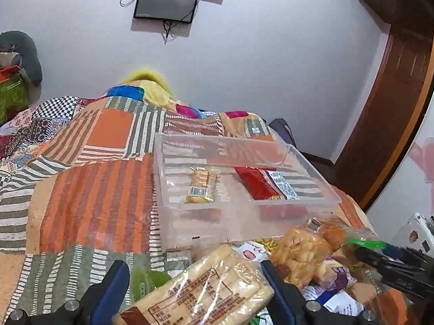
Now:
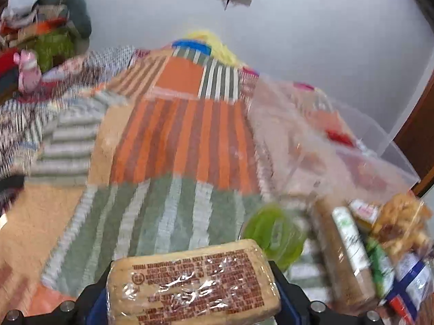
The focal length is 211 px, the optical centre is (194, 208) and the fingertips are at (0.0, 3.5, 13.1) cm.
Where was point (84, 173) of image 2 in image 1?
[23, 244]
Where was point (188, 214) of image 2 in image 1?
[86, 277]
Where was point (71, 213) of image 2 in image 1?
[18, 278]
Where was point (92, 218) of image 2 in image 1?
[31, 282]
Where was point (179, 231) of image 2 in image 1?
[80, 292]
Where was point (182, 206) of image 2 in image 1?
[82, 272]
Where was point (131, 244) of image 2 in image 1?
[52, 303]
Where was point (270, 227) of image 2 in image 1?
[137, 285]
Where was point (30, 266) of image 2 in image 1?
out of view
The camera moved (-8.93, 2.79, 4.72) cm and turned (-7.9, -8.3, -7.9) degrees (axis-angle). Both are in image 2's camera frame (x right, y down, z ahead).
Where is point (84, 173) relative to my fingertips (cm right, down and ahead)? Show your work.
Match in image 1: (23, 244)
Lens distortion: too large to triangulate
Depth by eye: about 22.6 cm
Right of the camera: about -13.2 cm
Down from the camera: about -4.2 cm
From the fingertips = (right, down, depth) - fingertips = (-13.2, -4.2, 22.6) - (0.0, 3.5, 13.1) = (-13.2, -7.7, 9.5) cm
Between the fingers? no
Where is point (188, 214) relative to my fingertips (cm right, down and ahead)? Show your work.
Match in image 1: (86, 277)
Lens distortion: too large to triangulate
Depth by eye: about 17.5 cm
Right of the camera = (x - centre x) * depth / focal length = (188 - 194) * 17.5 / 211 = -0.5 cm
Down from the camera = (y - centre y) * depth / focal length = (214 - 208) * 17.5 / 211 = 0.5 cm
From the fingertips = (right, down, depth) - fingertips = (-0.5, 0.5, 17.5) - (0.0, 3.5, 13.1) = (-0.5, -3.0, 4.4) cm
Between the fingers? no
